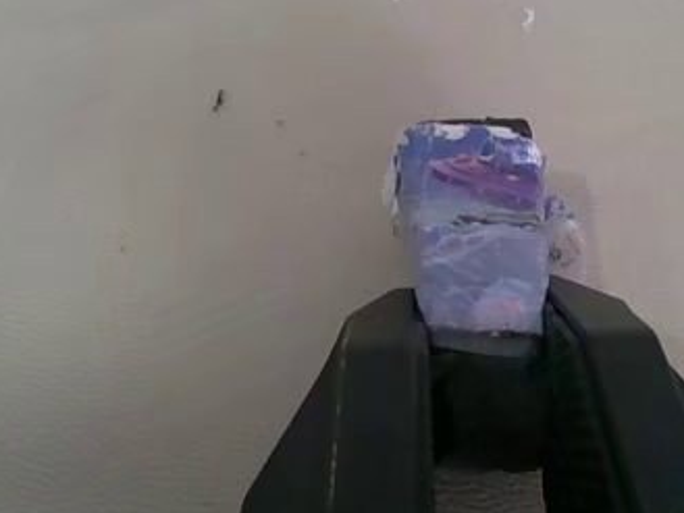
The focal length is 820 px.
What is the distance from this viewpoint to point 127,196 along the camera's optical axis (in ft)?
0.38

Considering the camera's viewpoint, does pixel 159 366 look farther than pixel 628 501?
Yes

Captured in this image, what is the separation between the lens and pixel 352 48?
131 mm

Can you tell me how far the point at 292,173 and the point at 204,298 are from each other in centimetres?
2.3

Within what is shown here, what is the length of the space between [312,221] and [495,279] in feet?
0.11

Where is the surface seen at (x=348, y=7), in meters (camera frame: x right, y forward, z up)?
(0.001, 0.136, 0.041)

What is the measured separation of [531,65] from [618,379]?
73 millimetres

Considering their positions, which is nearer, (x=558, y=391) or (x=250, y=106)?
(x=558, y=391)

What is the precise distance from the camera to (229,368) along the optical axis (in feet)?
0.34

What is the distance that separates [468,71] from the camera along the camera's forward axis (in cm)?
12.8

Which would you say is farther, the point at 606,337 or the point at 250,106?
the point at 250,106

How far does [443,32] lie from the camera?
132 millimetres

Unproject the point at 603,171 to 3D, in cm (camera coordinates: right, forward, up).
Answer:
(3.8, 11.8, 1.3)

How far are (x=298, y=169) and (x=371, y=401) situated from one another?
2.23 inches

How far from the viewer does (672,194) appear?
0.12 metres

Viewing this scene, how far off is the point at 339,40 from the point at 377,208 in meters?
0.03

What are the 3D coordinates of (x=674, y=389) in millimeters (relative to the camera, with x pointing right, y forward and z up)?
(28, 68, -11)

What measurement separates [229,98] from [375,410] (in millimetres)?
71

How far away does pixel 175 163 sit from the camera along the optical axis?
0.12m

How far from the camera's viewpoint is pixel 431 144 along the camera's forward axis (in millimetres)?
97

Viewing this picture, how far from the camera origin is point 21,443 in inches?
3.86
